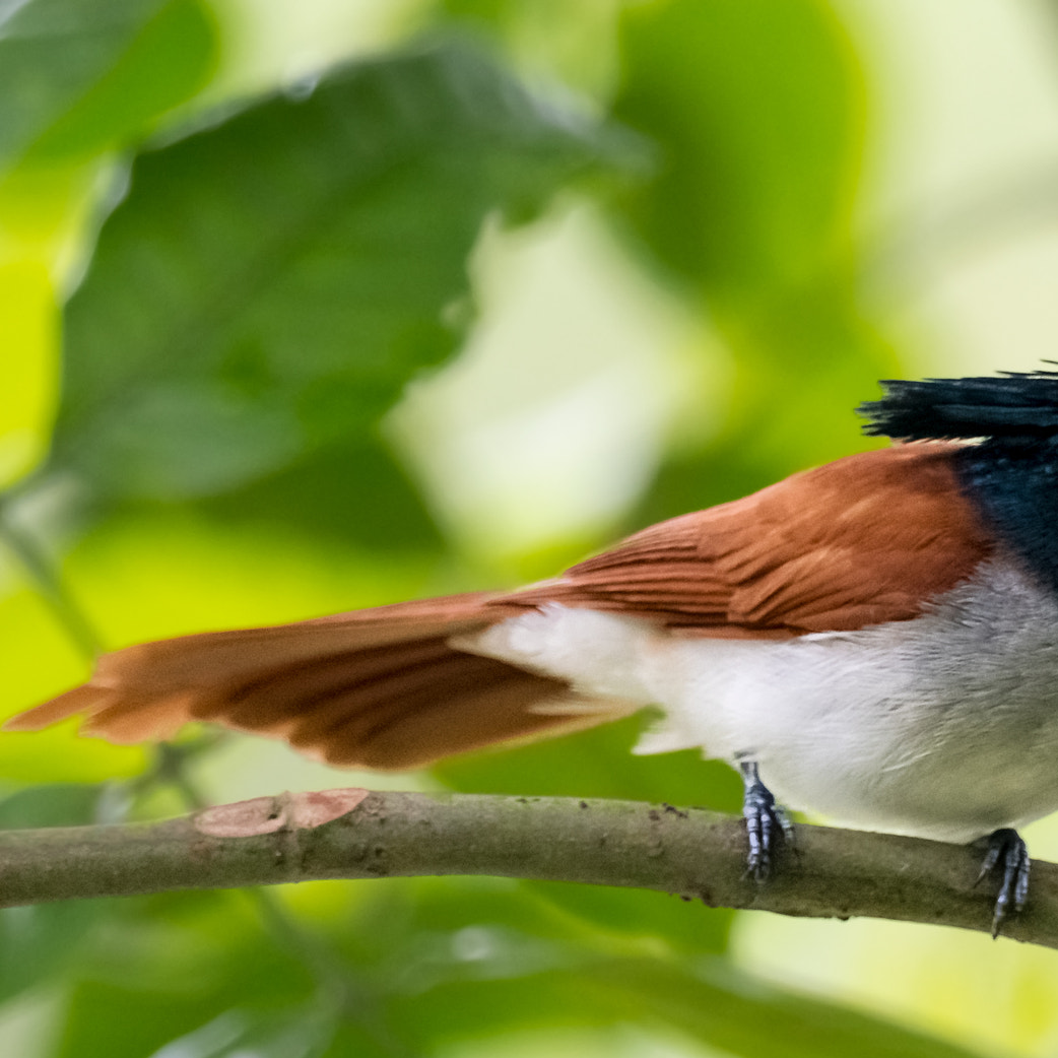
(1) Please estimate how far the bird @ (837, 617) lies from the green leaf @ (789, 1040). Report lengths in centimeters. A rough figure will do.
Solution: 6 cm
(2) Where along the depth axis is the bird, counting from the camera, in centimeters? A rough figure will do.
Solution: 37 cm
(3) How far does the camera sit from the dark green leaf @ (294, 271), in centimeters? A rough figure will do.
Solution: 35 cm
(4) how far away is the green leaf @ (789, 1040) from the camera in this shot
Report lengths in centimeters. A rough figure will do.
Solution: 34 cm
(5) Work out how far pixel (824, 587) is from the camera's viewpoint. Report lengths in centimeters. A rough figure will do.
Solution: 37 cm
